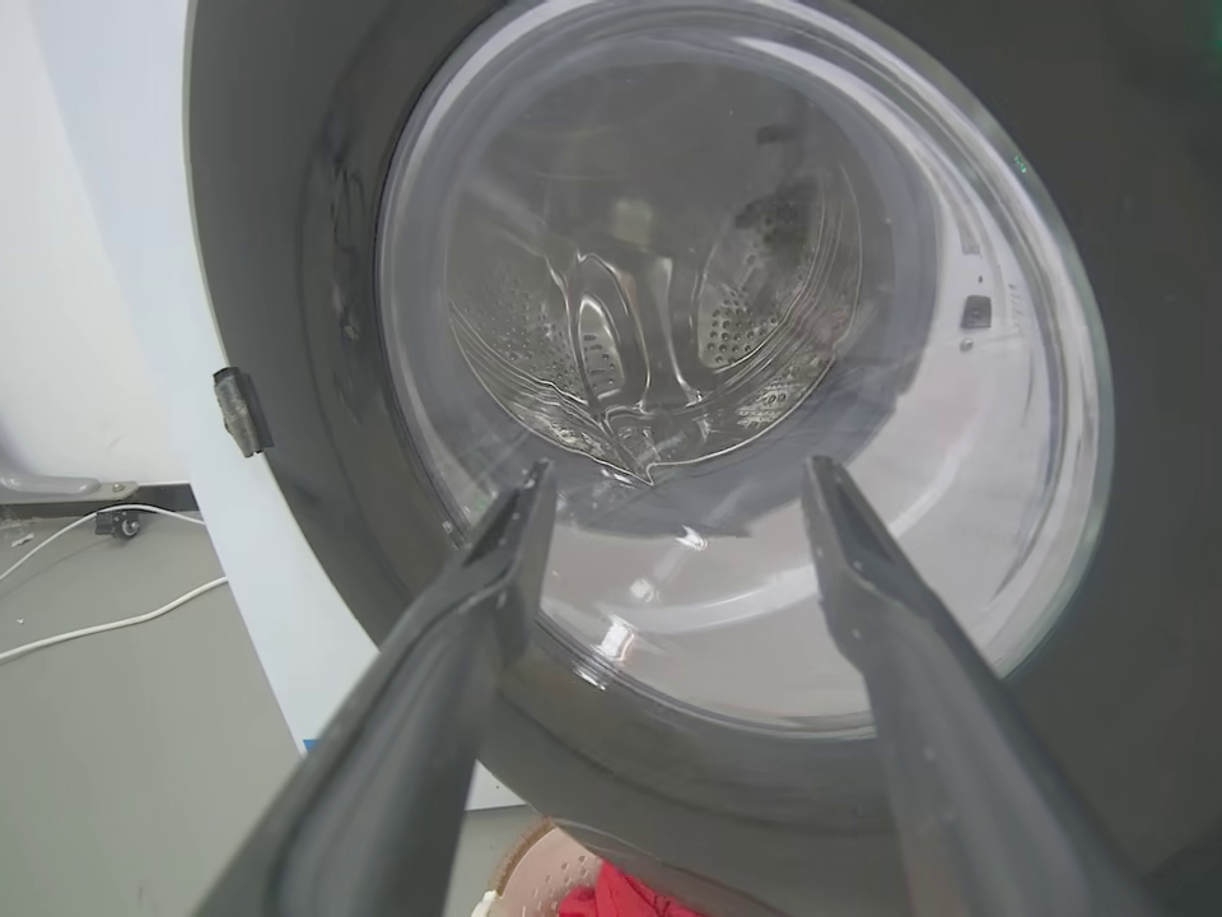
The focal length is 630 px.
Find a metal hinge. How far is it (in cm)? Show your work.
Location: (233, 390)
Opposite edges: (227, 367), (254, 453)
Apparent size = √((254 − 227)² + (453 − 367)²) = 90 px
Real size ≈ 4.9 cm
Distance = focal length × real size ÷ apparent size = 630 × 4.9 ÷ 90 = 34.3 cm
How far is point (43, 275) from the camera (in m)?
0.805
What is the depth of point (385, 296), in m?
0.337
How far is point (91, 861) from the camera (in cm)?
53.4
